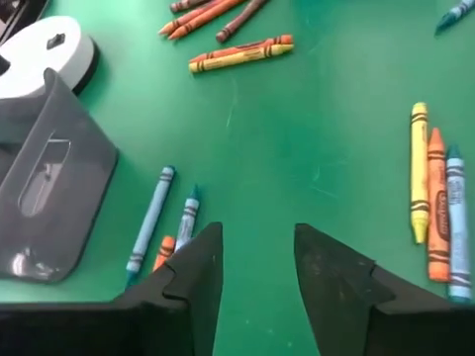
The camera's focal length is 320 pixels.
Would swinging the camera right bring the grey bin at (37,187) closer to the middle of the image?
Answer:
no
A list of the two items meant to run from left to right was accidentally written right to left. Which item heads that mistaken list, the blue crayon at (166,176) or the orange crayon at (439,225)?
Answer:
the orange crayon
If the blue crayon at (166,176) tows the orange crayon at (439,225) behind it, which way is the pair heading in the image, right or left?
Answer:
left
